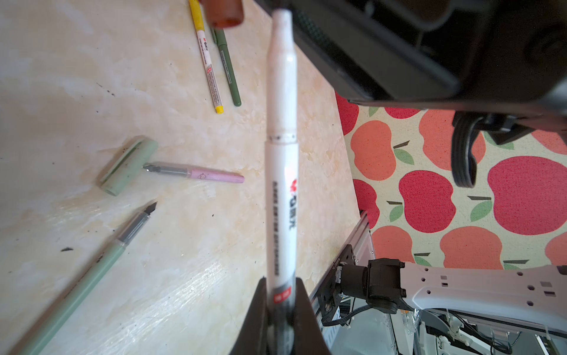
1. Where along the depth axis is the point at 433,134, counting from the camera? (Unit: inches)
About 22.2 inches from the camera.
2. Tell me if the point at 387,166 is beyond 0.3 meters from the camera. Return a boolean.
true
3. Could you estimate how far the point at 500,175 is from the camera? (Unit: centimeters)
That's 50.2 centimeters.
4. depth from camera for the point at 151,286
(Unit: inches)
7.3 inches, roughly.
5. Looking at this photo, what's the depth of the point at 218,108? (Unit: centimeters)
That's 26.4 centimeters.
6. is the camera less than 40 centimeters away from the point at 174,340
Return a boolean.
true
